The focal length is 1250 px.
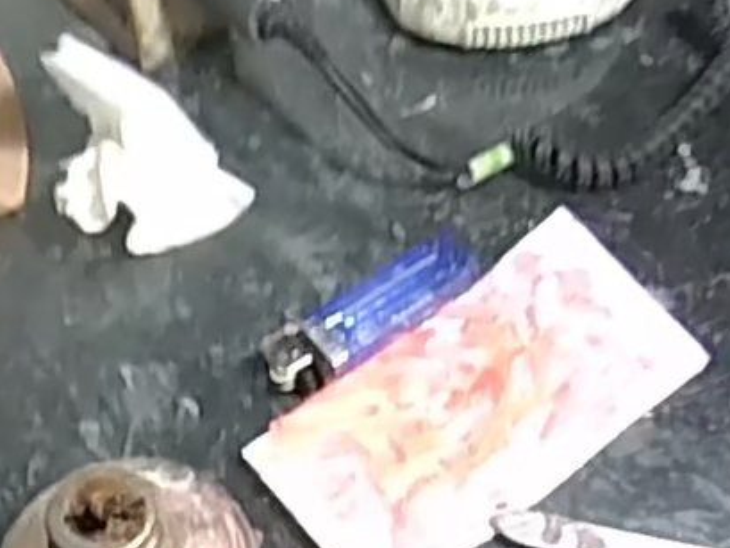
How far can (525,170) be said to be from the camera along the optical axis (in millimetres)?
463

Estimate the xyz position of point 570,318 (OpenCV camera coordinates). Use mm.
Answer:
(70, 15, 429)

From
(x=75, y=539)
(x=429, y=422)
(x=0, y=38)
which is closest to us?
(x=75, y=539)

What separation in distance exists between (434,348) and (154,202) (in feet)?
0.37

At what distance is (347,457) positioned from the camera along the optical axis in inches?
15.91

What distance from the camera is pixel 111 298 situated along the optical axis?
0.45 meters

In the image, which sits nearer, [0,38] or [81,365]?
[81,365]

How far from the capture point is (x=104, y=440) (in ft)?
1.35

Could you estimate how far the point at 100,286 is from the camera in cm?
45.0

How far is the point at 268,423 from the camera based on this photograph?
41.4 centimetres

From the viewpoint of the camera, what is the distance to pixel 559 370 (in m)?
0.42

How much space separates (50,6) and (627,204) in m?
0.25

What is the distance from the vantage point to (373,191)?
471mm

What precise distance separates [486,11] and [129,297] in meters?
0.17

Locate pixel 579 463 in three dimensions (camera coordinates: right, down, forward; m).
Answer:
(0.069, 0.061, 0.402)

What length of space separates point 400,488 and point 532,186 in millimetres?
131

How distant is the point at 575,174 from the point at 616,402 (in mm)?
90

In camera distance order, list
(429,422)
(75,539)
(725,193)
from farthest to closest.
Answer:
(725,193)
(429,422)
(75,539)

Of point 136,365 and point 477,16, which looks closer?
point 136,365

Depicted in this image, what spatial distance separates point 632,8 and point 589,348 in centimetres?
16.3

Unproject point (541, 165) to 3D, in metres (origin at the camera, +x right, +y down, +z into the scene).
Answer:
(0.064, -0.039, 0.458)

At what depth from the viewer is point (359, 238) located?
18.08 inches

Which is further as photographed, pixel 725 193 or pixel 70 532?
pixel 725 193
